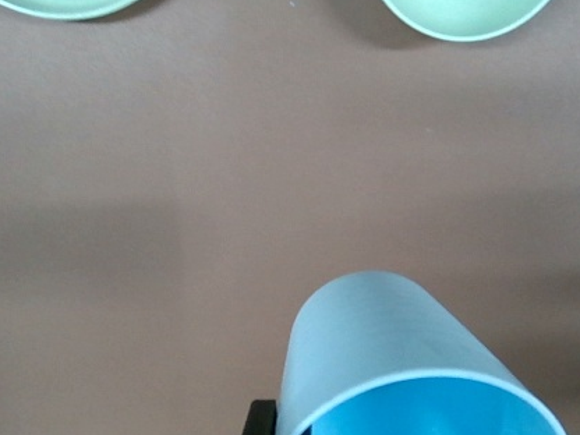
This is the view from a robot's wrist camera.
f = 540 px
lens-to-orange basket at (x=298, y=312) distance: not found
blue cup pixel: (x=423, y=423)
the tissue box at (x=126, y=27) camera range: no tissue box visible
